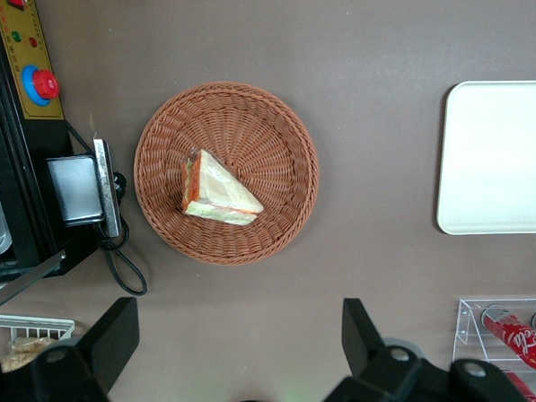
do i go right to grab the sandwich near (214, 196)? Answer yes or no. No.
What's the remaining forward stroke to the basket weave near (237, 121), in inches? Roughly 16.9 inches.
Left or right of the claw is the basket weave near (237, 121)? Left.
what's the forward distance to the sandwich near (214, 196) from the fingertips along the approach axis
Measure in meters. Roughly 0.336 meters.
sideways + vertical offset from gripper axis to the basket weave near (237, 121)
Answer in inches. 1.5 inches to the left, then 3.8 inches up.
